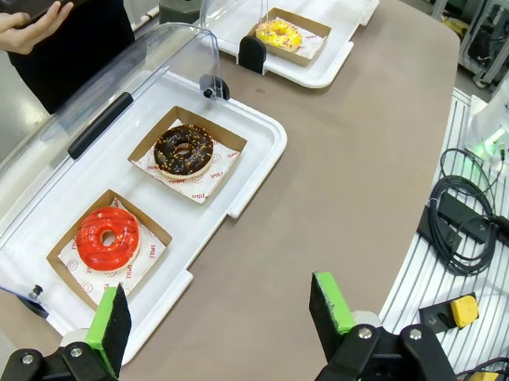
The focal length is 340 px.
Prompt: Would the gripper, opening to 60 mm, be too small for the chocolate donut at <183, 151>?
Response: Yes

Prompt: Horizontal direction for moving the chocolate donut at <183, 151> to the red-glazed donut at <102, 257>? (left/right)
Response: left

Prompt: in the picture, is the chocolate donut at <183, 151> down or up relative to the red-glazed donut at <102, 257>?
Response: up

